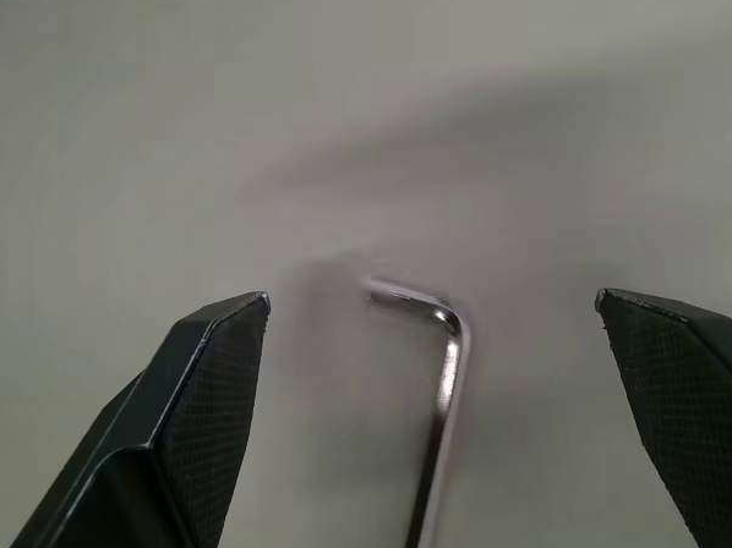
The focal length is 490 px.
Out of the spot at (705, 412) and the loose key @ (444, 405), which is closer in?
spot at (705, 412)
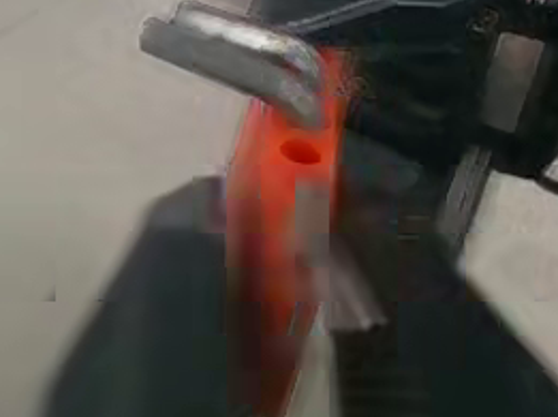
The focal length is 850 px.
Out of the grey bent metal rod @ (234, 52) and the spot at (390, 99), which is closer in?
grey bent metal rod @ (234, 52)
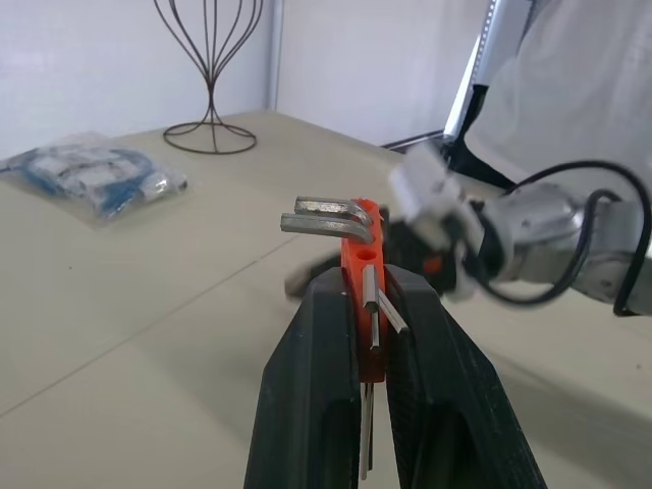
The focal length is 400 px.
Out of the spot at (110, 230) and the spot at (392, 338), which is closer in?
spot at (392, 338)
